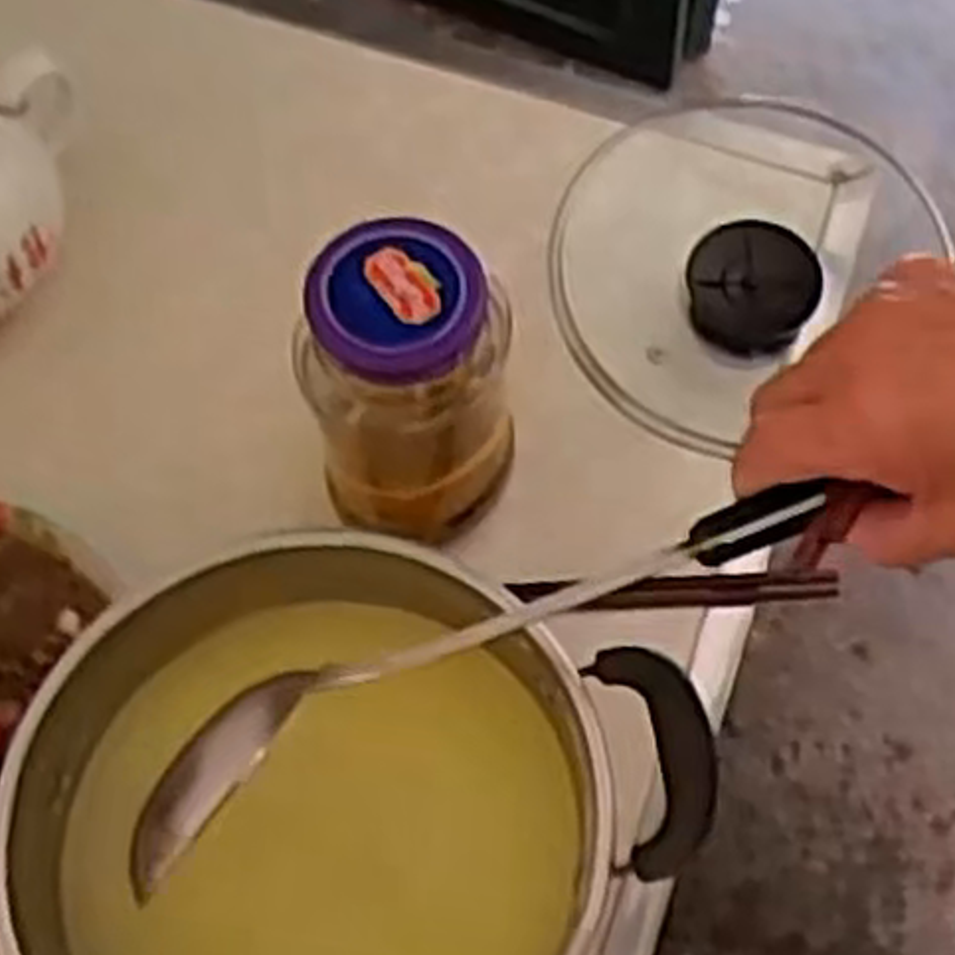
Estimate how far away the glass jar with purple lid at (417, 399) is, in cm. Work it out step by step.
Edges: (398, 216), (408, 540)
Real size ≈ 14.6 cm
Size in the image = √((408 − 398)² + (540 − 216)²) = 324 px
Focal length ≈ 1500 px
Depth = focal length × real size ÷ size in the image = 1500 × 14.6 ÷ 324 = 67.6 cm
